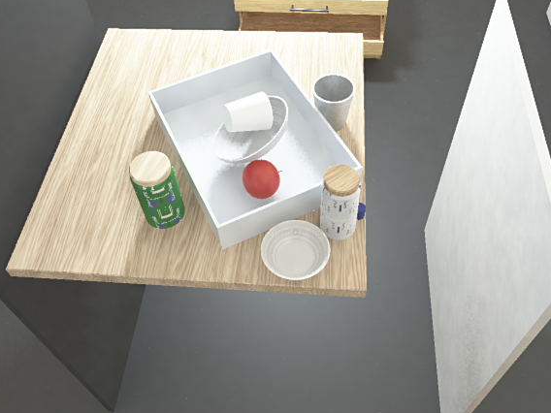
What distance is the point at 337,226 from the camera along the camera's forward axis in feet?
3.33

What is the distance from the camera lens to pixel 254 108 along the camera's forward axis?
1101 mm

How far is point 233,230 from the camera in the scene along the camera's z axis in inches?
40.34

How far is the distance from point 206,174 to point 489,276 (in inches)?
27.31

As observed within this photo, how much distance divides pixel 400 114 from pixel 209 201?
1.59 metres

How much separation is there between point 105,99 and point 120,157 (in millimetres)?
195

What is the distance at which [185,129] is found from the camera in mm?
1239

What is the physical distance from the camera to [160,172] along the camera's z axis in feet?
3.21

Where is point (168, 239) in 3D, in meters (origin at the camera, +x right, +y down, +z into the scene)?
(-0.206, 0.064, 1.075)

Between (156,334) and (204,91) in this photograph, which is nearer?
(204,91)

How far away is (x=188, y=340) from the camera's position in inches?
75.49

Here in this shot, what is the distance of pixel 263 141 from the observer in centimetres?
114.1

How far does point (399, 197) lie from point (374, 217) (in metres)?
0.14

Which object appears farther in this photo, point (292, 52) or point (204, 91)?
point (292, 52)

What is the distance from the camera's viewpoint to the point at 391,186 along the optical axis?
2.26 metres

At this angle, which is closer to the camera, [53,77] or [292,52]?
[53,77]

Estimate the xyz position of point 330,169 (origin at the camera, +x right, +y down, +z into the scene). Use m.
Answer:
(0.095, -0.065, 0.964)
